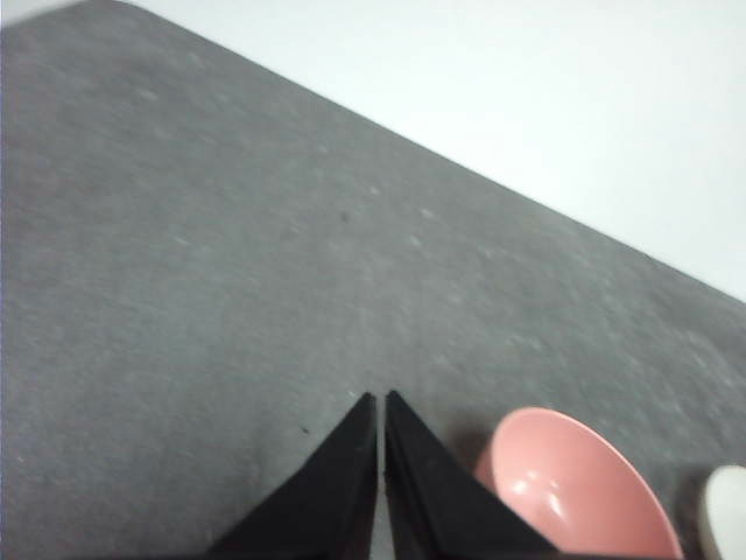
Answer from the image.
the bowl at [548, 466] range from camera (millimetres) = 328
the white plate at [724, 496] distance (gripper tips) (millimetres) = 427
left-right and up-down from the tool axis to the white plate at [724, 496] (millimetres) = right: 271 and down: 237
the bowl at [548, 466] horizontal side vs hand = right
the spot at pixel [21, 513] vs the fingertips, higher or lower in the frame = lower
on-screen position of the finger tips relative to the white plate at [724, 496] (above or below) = above
